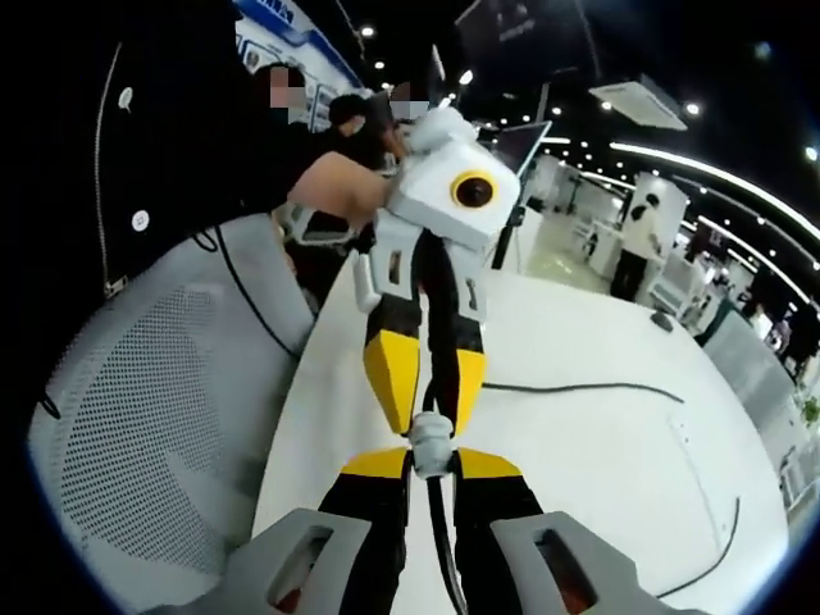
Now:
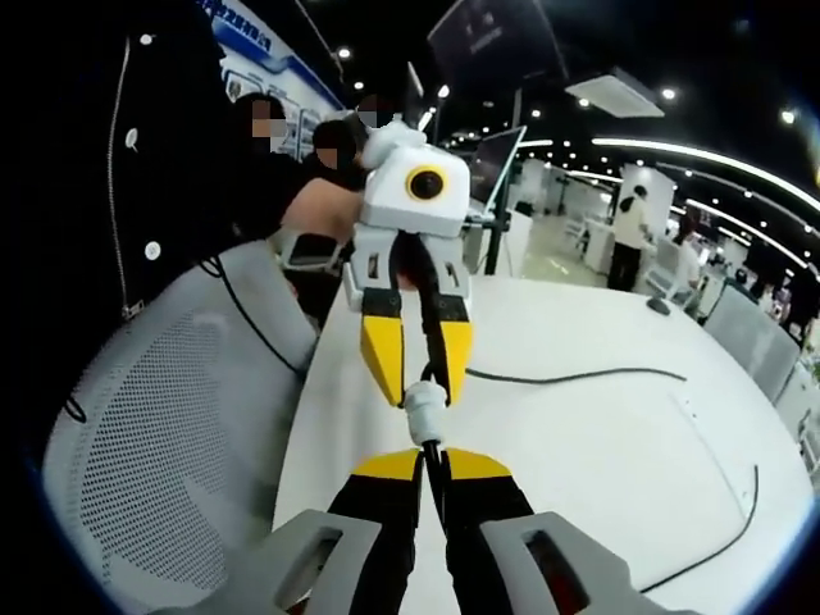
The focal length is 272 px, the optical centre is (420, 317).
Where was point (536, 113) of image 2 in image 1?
[556, 110]
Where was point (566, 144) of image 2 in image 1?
[584, 144]
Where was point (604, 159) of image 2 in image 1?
[619, 164]
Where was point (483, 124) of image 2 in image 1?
[501, 116]
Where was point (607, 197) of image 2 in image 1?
[619, 203]
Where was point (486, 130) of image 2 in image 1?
[504, 121]
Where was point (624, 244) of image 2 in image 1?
[632, 252]
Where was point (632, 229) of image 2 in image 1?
[641, 238]
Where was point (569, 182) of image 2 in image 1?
[582, 183]
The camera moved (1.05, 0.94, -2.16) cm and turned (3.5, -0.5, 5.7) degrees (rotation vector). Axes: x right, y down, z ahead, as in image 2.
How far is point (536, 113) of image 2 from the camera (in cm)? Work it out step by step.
In image 1: (556, 110)
Lens distortion: too large to triangulate
Depth by eye ~ 353.9 cm
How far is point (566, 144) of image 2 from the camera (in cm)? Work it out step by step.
In image 1: (584, 144)
Lens distortion: too large to triangulate
Depth by eye ~ 402.7 cm
